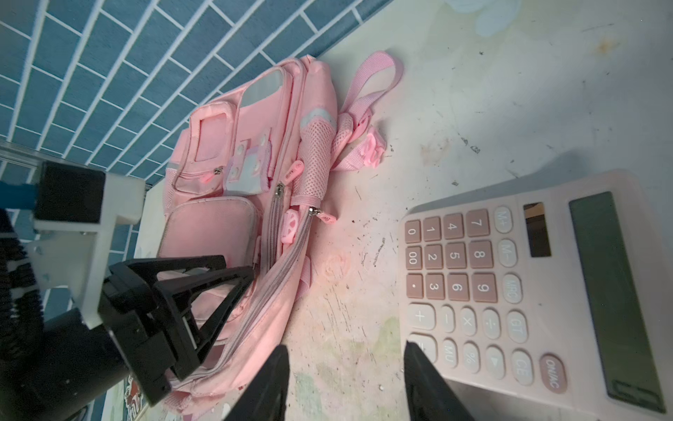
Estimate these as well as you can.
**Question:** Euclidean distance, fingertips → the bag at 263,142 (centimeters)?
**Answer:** Estimated at 26.2 cm.

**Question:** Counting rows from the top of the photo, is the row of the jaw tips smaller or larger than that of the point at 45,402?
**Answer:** The row number is smaller for the jaw tips.

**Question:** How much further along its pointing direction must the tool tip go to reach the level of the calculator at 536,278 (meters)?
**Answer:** 0.054 m along the approach axis.

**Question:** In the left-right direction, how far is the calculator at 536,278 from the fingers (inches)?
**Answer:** Maybe 4.8 in to the right.

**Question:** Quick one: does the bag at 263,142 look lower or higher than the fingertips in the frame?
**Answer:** The bag at 263,142 is higher in the frame.

